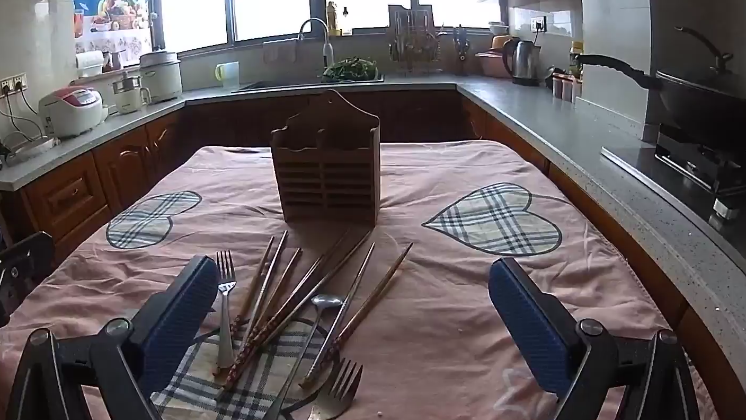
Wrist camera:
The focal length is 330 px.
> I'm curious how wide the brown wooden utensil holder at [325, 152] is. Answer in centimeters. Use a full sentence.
The brown wooden utensil holder at [325, 152] measures 14.9 centimeters across.
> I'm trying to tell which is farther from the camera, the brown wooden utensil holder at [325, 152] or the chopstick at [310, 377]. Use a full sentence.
Depth comparison of the brown wooden utensil holder at [325, 152] and the chopstick at [310, 377]: the farther is the brown wooden utensil holder.
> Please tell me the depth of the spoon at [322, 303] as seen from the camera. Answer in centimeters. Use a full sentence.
The spoon at [322, 303] is at a depth of 31.2 centimeters.
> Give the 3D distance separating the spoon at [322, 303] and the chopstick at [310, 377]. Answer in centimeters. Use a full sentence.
Measured point to point, the spoon at [322, 303] and the chopstick at [310, 377] are 9.4 centimeters apart.
